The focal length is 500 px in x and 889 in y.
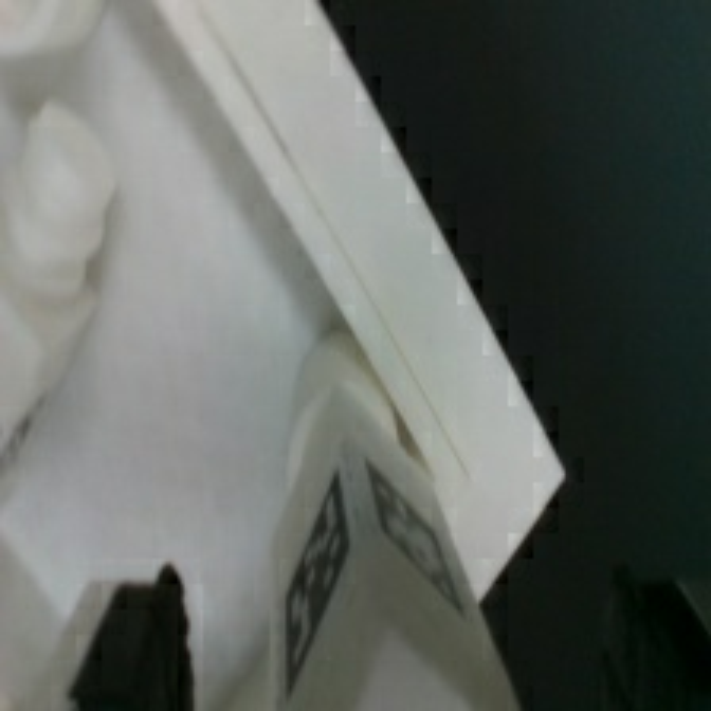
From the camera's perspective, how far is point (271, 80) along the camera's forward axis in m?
0.122

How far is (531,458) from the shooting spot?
5.67 inches

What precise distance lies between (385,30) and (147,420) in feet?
0.339

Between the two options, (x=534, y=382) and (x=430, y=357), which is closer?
(x=430, y=357)

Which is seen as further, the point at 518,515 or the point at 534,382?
the point at 534,382

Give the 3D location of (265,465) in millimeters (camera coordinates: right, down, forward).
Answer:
(-32, 22, 170)

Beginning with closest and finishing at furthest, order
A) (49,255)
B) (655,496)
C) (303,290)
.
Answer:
(49,255), (303,290), (655,496)

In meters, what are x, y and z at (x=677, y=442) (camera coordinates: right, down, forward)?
(0.111, 0.018, 0.176)

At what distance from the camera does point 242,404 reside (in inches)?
6.52

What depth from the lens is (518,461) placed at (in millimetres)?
144

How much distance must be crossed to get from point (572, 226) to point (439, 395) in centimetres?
5.8

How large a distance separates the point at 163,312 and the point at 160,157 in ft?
0.090

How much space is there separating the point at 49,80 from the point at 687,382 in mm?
209

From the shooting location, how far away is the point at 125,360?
16.1 centimetres

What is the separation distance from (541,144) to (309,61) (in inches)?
3.00

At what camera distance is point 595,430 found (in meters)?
0.174

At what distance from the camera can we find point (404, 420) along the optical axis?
0.140 metres

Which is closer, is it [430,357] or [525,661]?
[430,357]

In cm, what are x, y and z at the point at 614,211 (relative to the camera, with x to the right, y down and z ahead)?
(8.1, -2.5, 16.0)

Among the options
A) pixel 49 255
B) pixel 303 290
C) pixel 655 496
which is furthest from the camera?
pixel 655 496

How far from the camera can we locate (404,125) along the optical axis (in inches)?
6.01

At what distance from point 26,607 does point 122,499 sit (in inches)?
1.73

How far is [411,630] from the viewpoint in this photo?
7.7cm
